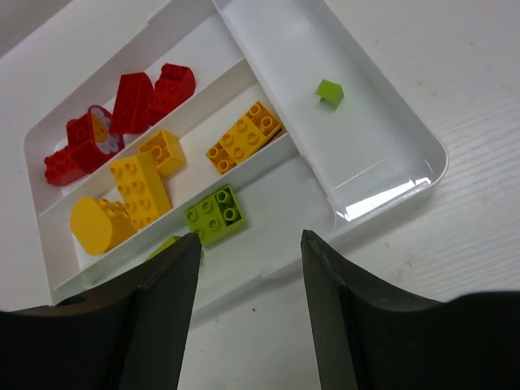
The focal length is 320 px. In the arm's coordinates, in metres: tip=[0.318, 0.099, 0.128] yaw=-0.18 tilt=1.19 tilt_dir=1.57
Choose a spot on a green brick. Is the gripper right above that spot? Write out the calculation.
Green brick: pixel (215, 218)
Where the gripper would land: (311, 256)
Gap right in the image ≈ -0.068 m
Gap up in the image ≈ 0.030 m
Image right, in the arm's axes = (cos(yaw), sin(yaw)) = (cos(-0.18), sin(-0.18)) = (0.984, -0.179)
Image up, in the arm's axes = (-sin(yaw), cos(yaw)) = (0.179, 0.984)
Move = gap right × image right + gap up × image up = -0.068 × (0.984, -0.179) + 0.030 × (0.179, 0.984) = (-0.062, 0.042) m
Goal = tip + move = (0.318, 0.099) + (-0.062, 0.042) = (0.256, 0.141) m
Length of the move = √((-0.062)² + 0.042²) = 0.075 m
Lined up (within 0.02 m)? 0.075 ≥ 0.02, so no
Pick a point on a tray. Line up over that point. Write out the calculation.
Tray: pixel (344, 168)
Where the gripper would land: (311, 256)
Gap right in the image ≈ 0.030 m
Gap up in the image ≈ 0.063 m
Image right, in the arm's axes = (cos(yaw), sin(yaw)) = (cos(-0.18), sin(-0.18)) = (0.984, -0.179)
Image up, in the arm's axes = (-sin(yaw), cos(yaw)) = (0.179, 0.984)
Move = gap right × image right + gap up × image up = 0.030 × (0.984, -0.179) + 0.063 × (0.179, 0.984) = (0.041, 0.057) m
Goal = tip + move = (0.318, 0.099) + (0.041, 0.057) = (0.359, 0.156) m
Length of the move = √(0.041² + 0.057²) = 0.070 m
Lined up before moving (within 0.02 m)? 0.070 ≥ 0.02, so no
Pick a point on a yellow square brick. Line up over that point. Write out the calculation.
Yellow square brick: pixel (165, 148)
Where the gripper would land: (311, 256)
Gap right in the image ≈ -0.126 m
Gap up in the image ≈ 0.103 m
Image right, in the arm's axes = (cos(yaw), sin(yaw)) = (cos(-0.18), sin(-0.18)) = (0.984, -0.179)
Image up, in the arm's axes = (-sin(yaw), cos(yaw)) = (0.179, 0.984)
Move = gap right × image right + gap up × image up = -0.126 × (0.984, -0.179) + 0.103 × (0.179, 0.984) = (-0.106, 0.124) m
Goal = tip + move = (0.318, 0.099) + (-0.106, 0.124) = (0.212, 0.223) m
Length of the move = √((-0.106)² + 0.124²) = 0.163 m
Lined up before moving (within 0.02 m)? 0.163 ≥ 0.02, so no
